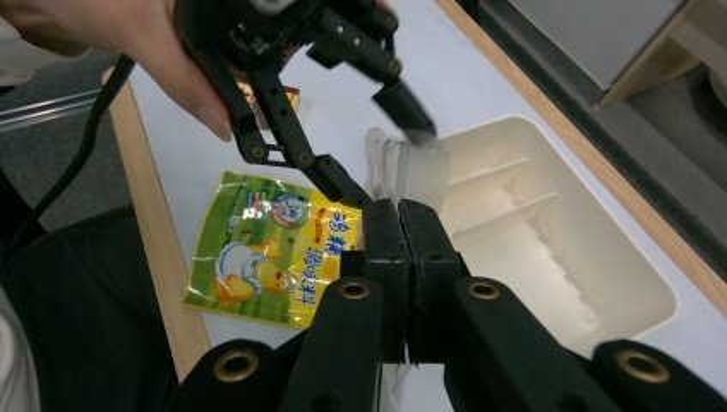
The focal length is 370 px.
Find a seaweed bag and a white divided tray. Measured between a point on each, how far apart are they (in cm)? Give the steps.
Seaweed bag: at (276, 236), depth ~ 37.2 cm
White divided tray: at (539, 239), depth ~ 42.1 cm
Gap across the image ~ 28.6 cm
Depth gap = 42.1 - 37.2 = 4.9 cm
Distance = sqrt(gap across the image**2 + depth gap**2) = sqrt(28.6**2 + 4.9**2) = 29.0 cm
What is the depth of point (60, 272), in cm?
46.1
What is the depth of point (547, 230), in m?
0.411
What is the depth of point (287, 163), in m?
0.190
